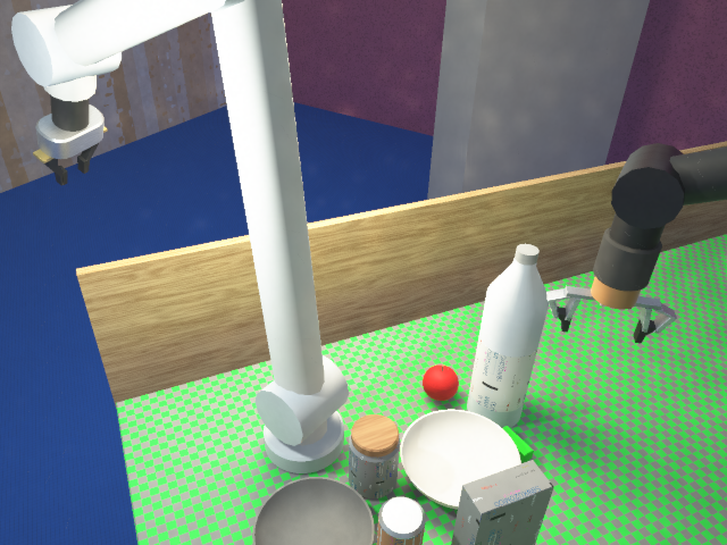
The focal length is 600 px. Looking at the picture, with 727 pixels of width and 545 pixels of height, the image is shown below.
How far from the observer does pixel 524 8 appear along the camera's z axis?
6.885 feet

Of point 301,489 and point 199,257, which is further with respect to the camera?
point 199,257

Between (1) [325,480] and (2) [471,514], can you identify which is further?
(1) [325,480]

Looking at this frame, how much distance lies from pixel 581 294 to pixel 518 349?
12.7 cm

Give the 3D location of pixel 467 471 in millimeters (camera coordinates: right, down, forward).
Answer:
(153, 293, 878)

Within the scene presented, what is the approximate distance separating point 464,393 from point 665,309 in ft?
1.191

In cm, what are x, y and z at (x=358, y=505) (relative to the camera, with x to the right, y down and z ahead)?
(-0.7, 31.3, 80.0)

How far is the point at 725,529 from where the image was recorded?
0.816 metres

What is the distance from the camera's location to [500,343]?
0.858 metres

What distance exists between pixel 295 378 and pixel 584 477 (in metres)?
0.453

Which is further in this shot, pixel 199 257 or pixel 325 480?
pixel 199 257

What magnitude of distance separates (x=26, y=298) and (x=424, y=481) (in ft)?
6.840

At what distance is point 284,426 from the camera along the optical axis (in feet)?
2.731

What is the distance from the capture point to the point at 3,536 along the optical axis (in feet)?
5.043

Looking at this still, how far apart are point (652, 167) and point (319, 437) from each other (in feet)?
1.867

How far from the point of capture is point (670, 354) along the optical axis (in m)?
1.111

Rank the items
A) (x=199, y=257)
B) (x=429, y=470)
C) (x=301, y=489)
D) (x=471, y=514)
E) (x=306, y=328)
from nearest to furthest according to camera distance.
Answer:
(x=471, y=514) → (x=306, y=328) → (x=301, y=489) → (x=429, y=470) → (x=199, y=257)

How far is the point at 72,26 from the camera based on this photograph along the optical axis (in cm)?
73.0

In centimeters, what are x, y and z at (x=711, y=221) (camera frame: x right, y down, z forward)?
(94.4, -13.7, 161.9)

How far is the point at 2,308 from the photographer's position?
231.0 cm

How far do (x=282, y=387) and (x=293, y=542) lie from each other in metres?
0.199

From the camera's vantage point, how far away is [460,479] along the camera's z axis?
0.867 metres

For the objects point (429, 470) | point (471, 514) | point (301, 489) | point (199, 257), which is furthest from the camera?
point (199, 257)
